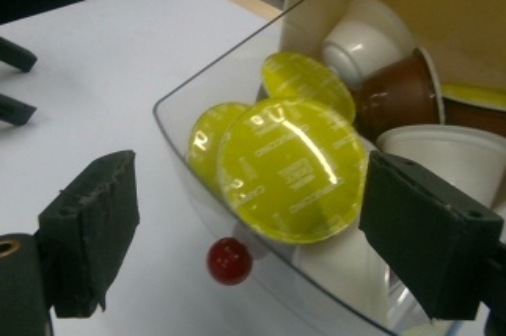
Is pulling the white capsule at (365,38) to the right in the photo a way to move it away from the small red ball at (230,261)?
[A] yes
[B] no
Answer:
A
To push the small red ball at (230,261) closer to the white capsule at (365,38), which way in the camera image should the gripper shove it, left or right?
[A] right
[B] left
Answer:
A
